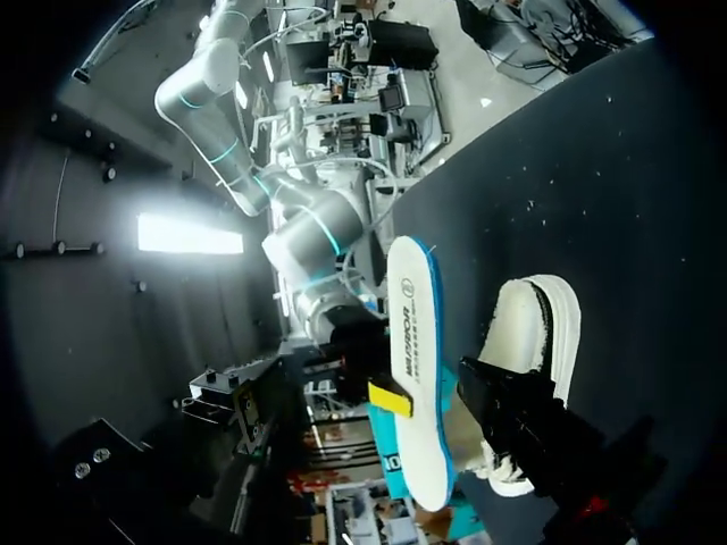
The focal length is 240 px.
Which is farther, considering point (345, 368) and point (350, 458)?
point (350, 458)

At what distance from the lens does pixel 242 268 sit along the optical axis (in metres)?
4.389

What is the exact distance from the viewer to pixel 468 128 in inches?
48.21

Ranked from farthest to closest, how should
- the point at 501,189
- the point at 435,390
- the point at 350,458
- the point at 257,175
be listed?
the point at 350,458 > the point at 257,175 > the point at 501,189 > the point at 435,390

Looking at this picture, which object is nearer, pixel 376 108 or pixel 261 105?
pixel 376 108

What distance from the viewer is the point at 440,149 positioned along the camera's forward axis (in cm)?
163.3

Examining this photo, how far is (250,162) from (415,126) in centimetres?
181.5

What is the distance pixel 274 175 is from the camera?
551 millimetres

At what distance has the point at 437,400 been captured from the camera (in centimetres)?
12.6

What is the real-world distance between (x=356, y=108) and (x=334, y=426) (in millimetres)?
4509

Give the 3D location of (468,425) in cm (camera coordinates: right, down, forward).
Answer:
(9.4, 14.0, 18.4)

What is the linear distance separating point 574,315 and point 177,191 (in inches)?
132.58

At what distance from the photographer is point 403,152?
2.453m

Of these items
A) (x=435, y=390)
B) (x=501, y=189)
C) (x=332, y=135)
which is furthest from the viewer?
(x=332, y=135)

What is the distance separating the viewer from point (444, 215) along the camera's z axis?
0.389m

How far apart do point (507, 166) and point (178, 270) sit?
11.781 feet

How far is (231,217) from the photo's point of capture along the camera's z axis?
3484 millimetres

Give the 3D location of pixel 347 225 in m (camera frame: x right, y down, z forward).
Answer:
(-0.035, -0.082, 0.361)

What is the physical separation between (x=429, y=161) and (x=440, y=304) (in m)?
2.108

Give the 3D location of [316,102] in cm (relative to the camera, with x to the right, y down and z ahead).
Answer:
(-44.8, -147.1, 157.4)

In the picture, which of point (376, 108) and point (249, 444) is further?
point (376, 108)

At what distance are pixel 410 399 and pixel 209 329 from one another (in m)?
4.037

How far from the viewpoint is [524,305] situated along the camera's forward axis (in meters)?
0.165
